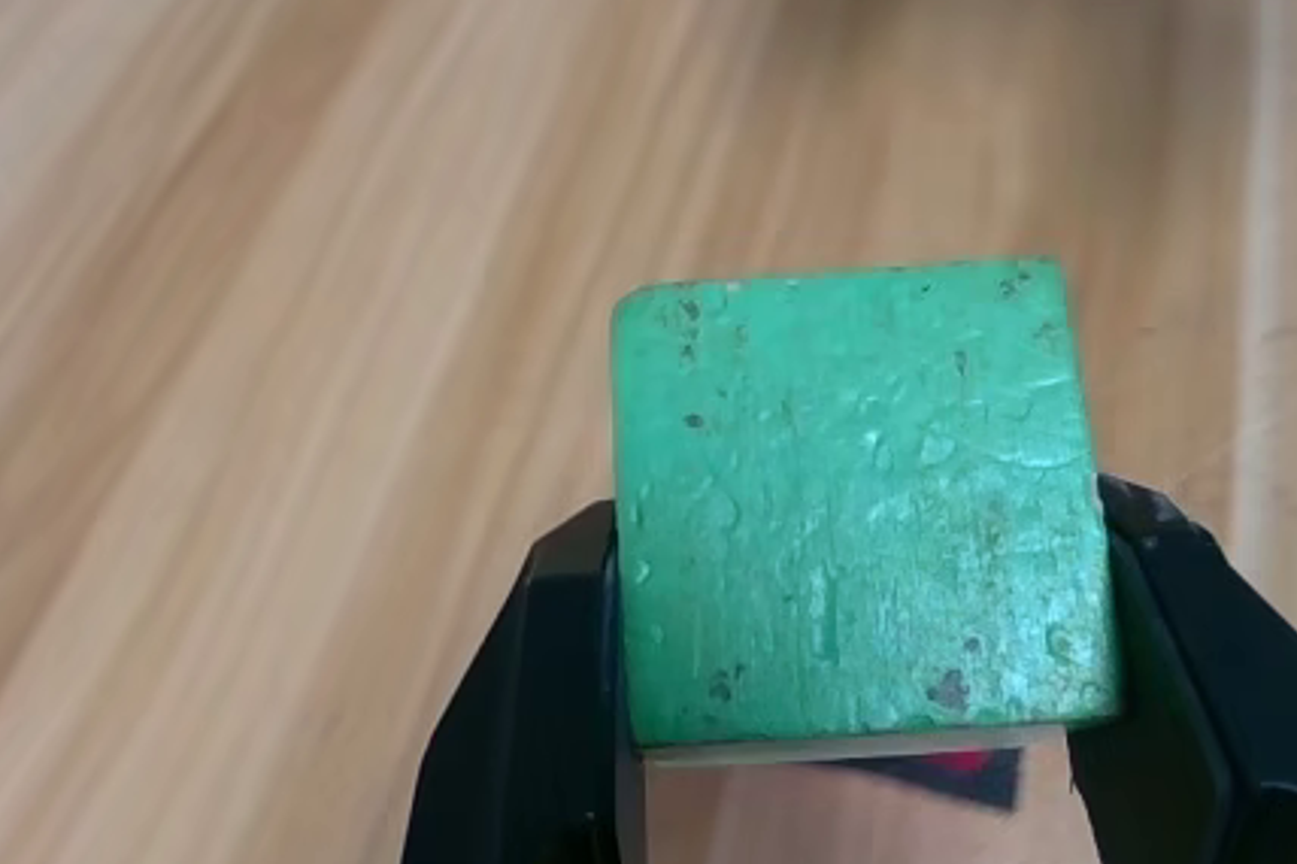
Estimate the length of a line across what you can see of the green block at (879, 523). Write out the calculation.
Physical size ~ 4.1 cm
Edges: (617, 542), (1101, 508)
Apparent size = sqrt((1101 - 617)**2 + (542 - 508)**2) = 485 px
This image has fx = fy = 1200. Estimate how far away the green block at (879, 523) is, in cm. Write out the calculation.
Depth = focal length * physical size / apparent size = 1200 * 4.1 / 485 = 10.1 cm
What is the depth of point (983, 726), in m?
0.097
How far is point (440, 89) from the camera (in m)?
0.299
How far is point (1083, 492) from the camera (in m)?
0.101
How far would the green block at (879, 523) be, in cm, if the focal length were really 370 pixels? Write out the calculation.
Depth = focal length * physical size / apparent size = 370 * 4.1 / 485 = 3.1 cm
